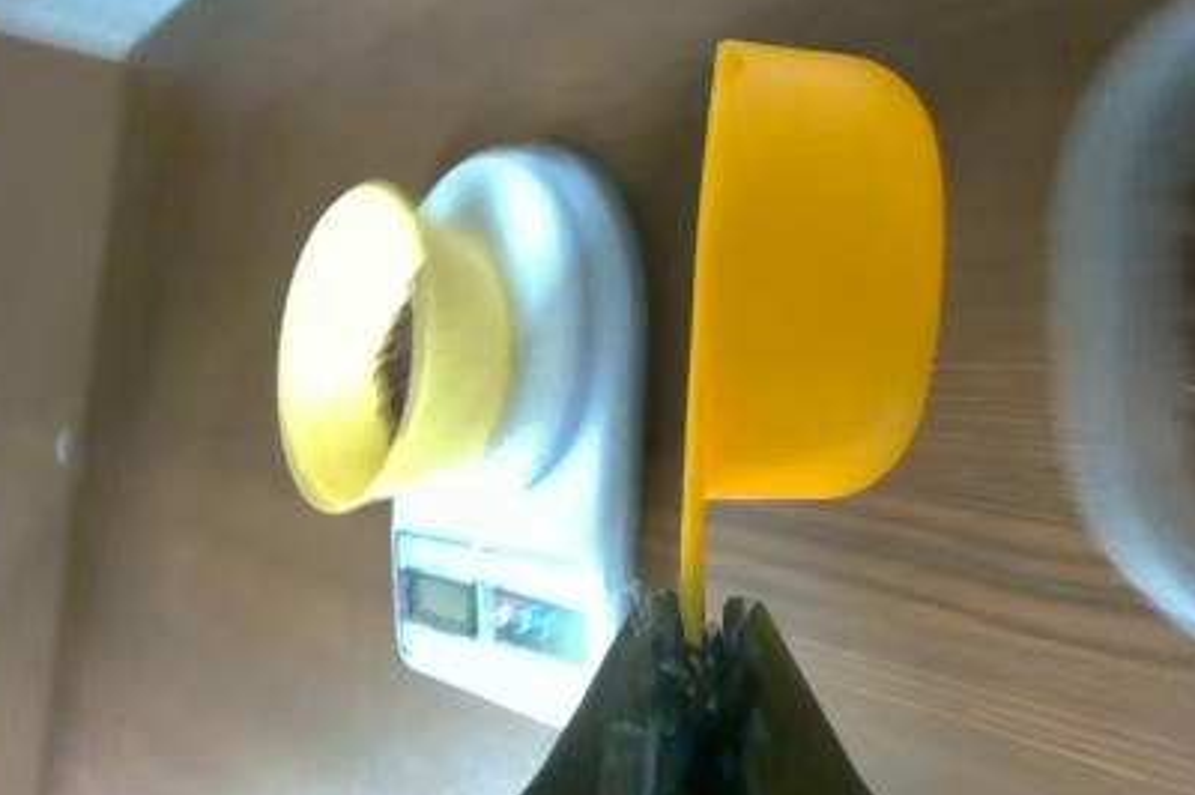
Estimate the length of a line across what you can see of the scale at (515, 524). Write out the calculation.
Physical size ≈ 22.0 cm
Edges: (507, 705), (524, 146)
Size in pixels = √((524 − 507)² + (705 − 146)²) = 559 px
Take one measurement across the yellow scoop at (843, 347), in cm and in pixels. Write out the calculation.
Physical size ≈ 2.9 cm
Edges: (694, 339), (933, 353)
Size in pixels = √((933 − 694)² + (353 − 339)²) = 239 px
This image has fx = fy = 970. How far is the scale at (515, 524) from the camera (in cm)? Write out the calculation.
Distance = focal length × physical size / size in pixels = 970 × 22.0 / 559 = 38.2 cm
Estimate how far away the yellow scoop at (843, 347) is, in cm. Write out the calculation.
Distance = focal length × physical size / size in pixels = 970 × 2.9 / 239 = 11.8 cm
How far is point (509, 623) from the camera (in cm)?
37.9
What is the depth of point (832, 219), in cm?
11.2
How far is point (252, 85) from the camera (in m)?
0.738
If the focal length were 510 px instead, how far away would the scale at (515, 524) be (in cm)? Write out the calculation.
Distance = focal length × physical size / size in pixels = 510 × 22.0 / 559 = 20.1 cm
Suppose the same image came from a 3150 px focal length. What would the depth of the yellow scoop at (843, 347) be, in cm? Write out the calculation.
Distance = focal length × physical size / size in pixels = 3150 × 2.9 / 239 = 38.2 cm
